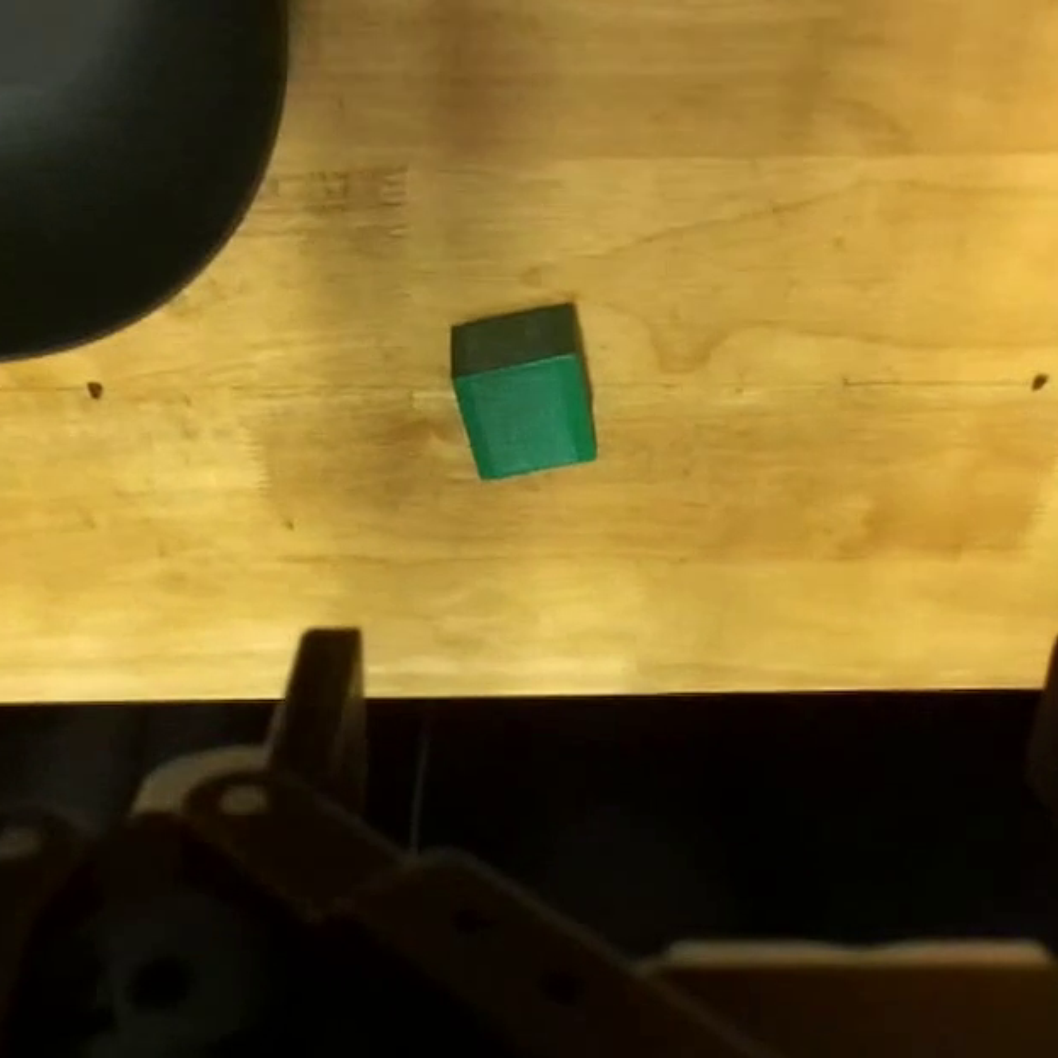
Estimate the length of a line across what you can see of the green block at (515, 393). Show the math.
True span ~ 4.0 cm
Opposite edges: (457, 405), (587, 379)
Apparent span = sqrt((587 - 457)**2 + (405 - 379)**2) = 133 px
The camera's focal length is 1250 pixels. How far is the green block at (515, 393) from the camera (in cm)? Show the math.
Distance from the camera = focal length * true span / apparent span = 1250 * 4.0 / 133 = 37.6 cm
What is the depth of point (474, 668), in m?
0.50
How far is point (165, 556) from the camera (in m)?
0.46
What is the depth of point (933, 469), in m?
0.43
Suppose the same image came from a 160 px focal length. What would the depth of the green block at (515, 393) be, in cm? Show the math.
Distance from the camera = focal length * true span / apparent span = 160 * 4.0 / 133 = 4.8 cm
